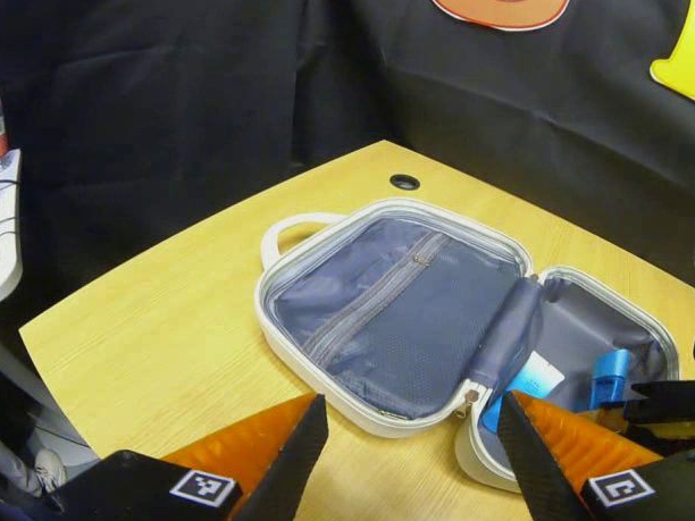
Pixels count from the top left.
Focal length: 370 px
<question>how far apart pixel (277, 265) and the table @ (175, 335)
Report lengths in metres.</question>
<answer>0.134 metres.</answer>
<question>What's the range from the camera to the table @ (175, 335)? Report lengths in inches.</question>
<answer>12.5 inches.</answer>
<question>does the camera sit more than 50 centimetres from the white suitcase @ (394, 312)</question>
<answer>No.</answer>
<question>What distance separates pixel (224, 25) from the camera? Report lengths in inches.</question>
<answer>22.7 inches.</answer>
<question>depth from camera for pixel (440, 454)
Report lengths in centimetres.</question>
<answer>25.1 centimetres.</answer>
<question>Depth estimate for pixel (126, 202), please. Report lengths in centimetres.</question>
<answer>76.1 centimetres.</answer>
